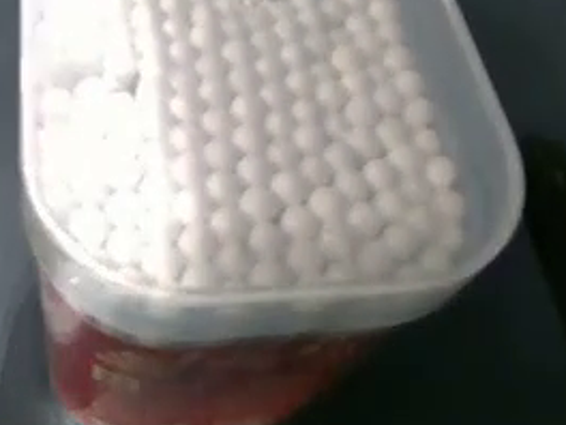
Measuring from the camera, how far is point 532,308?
0.176 metres

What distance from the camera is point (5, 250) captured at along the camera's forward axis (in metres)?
0.150

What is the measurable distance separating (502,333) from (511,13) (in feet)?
0.389

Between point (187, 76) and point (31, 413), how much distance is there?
78 millimetres

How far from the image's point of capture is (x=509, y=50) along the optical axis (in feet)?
0.756

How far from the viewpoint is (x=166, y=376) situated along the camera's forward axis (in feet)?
0.300

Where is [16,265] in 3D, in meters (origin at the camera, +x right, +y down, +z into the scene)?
(-0.059, 0.012, 0.149)

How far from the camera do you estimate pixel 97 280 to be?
73 millimetres

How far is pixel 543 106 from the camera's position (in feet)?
0.723

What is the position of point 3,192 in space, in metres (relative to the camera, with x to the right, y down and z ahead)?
(-0.066, -0.005, 0.158)

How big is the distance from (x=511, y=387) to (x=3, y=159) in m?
0.127

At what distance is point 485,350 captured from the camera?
0.168m

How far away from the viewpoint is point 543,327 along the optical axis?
0.174 meters

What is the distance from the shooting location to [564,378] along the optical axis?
16.9cm

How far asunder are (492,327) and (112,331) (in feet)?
0.375

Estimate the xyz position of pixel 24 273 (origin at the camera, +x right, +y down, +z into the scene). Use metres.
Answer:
(-0.057, 0.014, 0.148)
